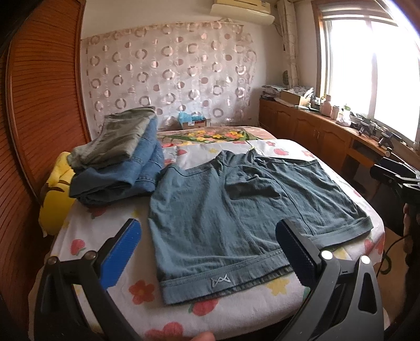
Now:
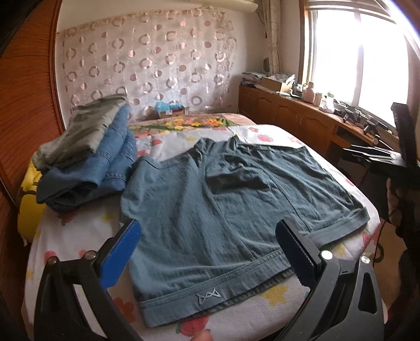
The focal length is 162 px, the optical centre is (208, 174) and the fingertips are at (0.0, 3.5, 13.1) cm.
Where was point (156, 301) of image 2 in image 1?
[175, 281]
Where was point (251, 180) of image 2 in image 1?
[264, 189]
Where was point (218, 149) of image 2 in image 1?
[237, 161]
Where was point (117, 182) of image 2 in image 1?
[148, 184]
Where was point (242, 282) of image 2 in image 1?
[250, 272]
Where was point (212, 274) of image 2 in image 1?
[225, 263]
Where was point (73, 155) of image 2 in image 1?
[109, 158]
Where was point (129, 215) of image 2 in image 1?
[157, 213]
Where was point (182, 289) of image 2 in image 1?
[199, 272]
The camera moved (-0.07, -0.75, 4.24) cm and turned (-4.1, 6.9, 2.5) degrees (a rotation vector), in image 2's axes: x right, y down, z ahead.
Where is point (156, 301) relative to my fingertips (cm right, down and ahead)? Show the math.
In image 1: (175, 281)
Lens distortion: too large to triangulate
Depth ≈ 11.1 cm
Right of the camera ≈ -5.0 cm
Down from the camera ≈ 11.9 cm
Offset = (right, down, depth) - fingertips = (-5.0, 11.9, 11.1) - (0.0, 3.5, 13.1) = (-5.0, 8.4, -2.0) cm
Between the fingers? no
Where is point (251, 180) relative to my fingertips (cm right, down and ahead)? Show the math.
In image 1: (264, 189)
Lens distortion: small
Corrected for the turn = (264, 189) rotated by (4.1, -6.9, -2.5) degrees = (243, 175)
Shift in x = 243 - 251 = -8 px, too small to triangulate
Depth ≈ 26.5 cm
Right of the camera = (x - centre x) × depth / focal length = (251 - 208) × 26.5 / 162 = 7.0 cm
Down from the camera = (y - centre y) × depth / focal length = (180 - 174) × 26.5 / 162 = 1.0 cm
Offset = (right, down, depth) - fingertips = (7.0, 1.0, 26.5) - (0.0, 3.5, 13.1) = (7.0, -2.5, 13.4) cm
Between the fingers? no
